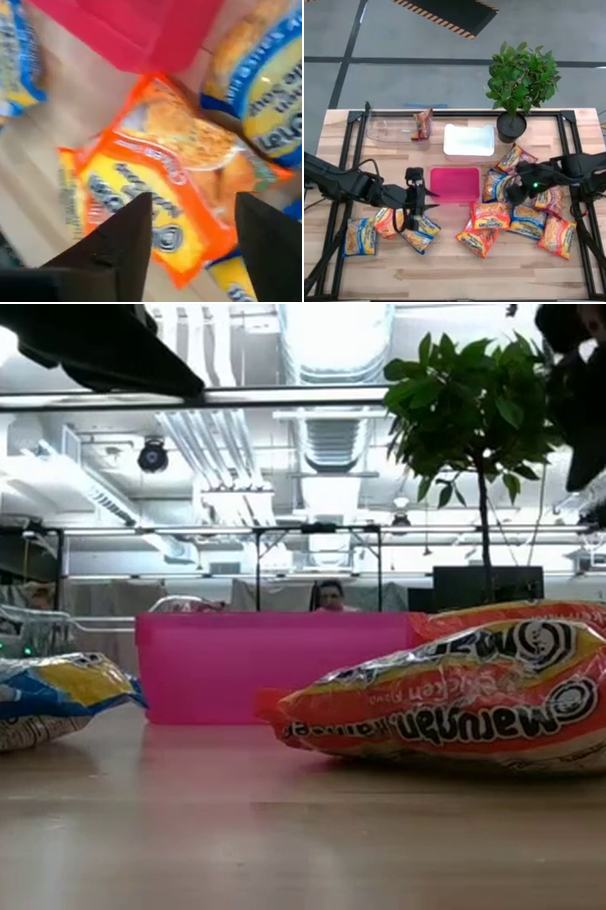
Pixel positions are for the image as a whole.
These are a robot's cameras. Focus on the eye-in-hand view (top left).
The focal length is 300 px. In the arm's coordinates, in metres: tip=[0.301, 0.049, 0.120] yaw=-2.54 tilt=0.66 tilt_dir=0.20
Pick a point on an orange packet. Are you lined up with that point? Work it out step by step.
Orange packet: at (155, 169)
Spot straight below the gripper: (278, 175)
Offset right in the image ~ -0.084 m
Offset up in the image ~ -0.002 m
Image right, in the arm's axes = (cos(yaw), sin(yaw)) = (cos(-2.54), sin(-2.54)) = (-0.824, -0.566)
Image up, in the arm's axes = (-sin(yaw), cos(yaw)) = (0.566, -0.824)
Move = offset right * image right + offset up * image up = -0.084 * (-0.824, -0.566) + (-0.002) * (0.566, -0.824) = (0.068, 0.049) m
Target = tip + move = (0.301, 0.049) + (0.068, 0.049) = (0.369, 0.098) m
Length of the move = sqrt(0.068**2 + 0.049**2) = 0.084 m
Lined up (within 0.02 m)? 0.084 >= 0.02, so no
